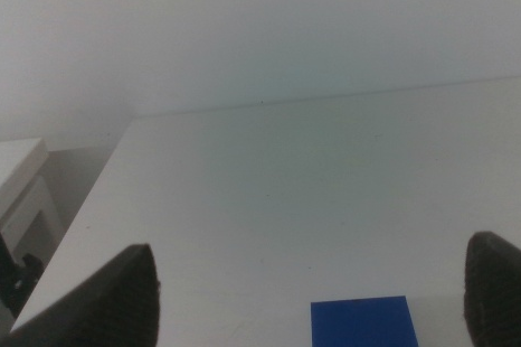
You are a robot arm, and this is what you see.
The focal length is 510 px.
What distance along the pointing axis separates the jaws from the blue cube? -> Around 10.8 cm.
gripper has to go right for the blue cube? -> Yes.
